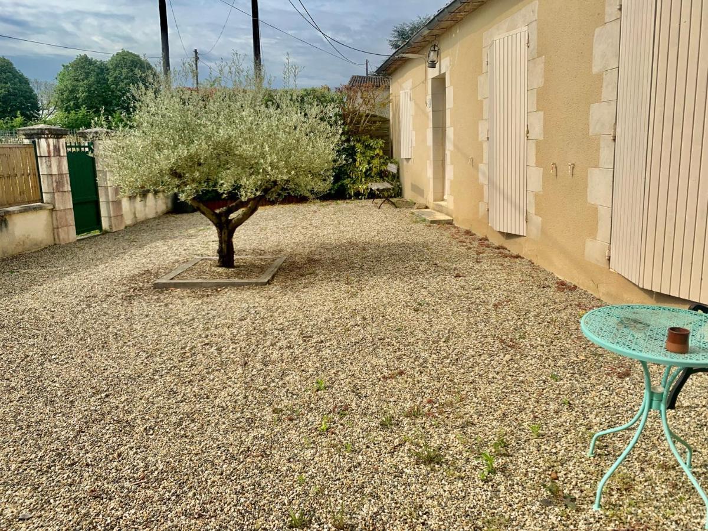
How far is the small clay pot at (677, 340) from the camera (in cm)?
187.3
